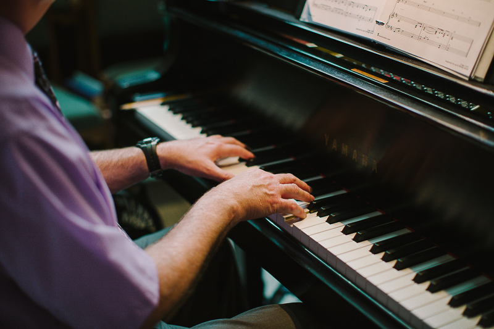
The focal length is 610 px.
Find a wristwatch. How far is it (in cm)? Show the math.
Pixel: (151, 155)
Edges: (146, 138), (157, 176)
Apparent size = √((157 - 146)² + (176 - 138)²) = 40 px
Actual size ≈ 7.3 cm
Distance = focal length × actual size / apparent size = 610 × 7.3 / 40 = 111.3 cm
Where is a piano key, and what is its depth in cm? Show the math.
Pixel: (436, 299)
Edges: (404, 308), (484, 279)
Apparent size = √((484 - 404)² + (308 - 279)²) = 85 px
Actual size ≈ 11.3 cm
Distance = focal length × actual size / apparent size = 610 × 11.3 / 85 = 81.1 cm
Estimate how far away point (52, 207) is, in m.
0.690
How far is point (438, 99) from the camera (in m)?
0.893
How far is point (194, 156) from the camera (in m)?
1.083
